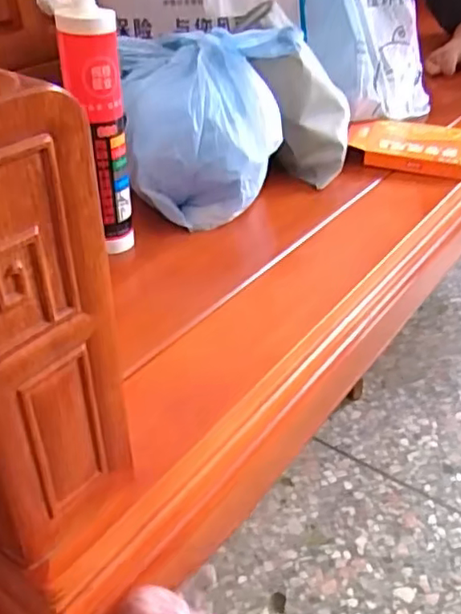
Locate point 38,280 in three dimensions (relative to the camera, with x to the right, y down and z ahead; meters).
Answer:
(-0.085, -0.012, 0.282)

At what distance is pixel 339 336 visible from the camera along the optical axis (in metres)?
0.617

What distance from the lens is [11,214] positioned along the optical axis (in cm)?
25.8

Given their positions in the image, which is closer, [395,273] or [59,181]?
[59,181]

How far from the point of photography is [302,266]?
0.630 meters

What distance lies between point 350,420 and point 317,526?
208 mm

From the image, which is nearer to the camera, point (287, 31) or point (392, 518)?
point (287, 31)

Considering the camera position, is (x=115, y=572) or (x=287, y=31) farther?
(x=287, y=31)

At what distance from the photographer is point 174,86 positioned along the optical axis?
0.670 metres

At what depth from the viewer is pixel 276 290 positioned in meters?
0.592

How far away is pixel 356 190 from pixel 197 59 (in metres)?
0.256

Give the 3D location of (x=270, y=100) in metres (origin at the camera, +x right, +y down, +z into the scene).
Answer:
(0.045, -0.225, 0.683)

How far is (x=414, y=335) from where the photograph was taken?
1174mm

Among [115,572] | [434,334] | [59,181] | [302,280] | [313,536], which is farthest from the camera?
[434,334]

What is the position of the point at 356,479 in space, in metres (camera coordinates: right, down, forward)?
(0.184, 0.251, 0.893)

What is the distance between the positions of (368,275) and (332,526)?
39.3cm

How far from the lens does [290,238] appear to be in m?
0.675

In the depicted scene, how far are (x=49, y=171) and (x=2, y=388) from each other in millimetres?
98

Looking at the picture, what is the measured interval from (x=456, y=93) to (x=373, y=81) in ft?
1.520

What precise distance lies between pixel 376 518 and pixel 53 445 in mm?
630

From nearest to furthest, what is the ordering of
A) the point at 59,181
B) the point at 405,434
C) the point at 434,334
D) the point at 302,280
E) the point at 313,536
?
1. the point at 59,181
2. the point at 302,280
3. the point at 313,536
4. the point at 405,434
5. the point at 434,334

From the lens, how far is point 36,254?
276mm

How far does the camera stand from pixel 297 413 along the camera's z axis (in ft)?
1.931
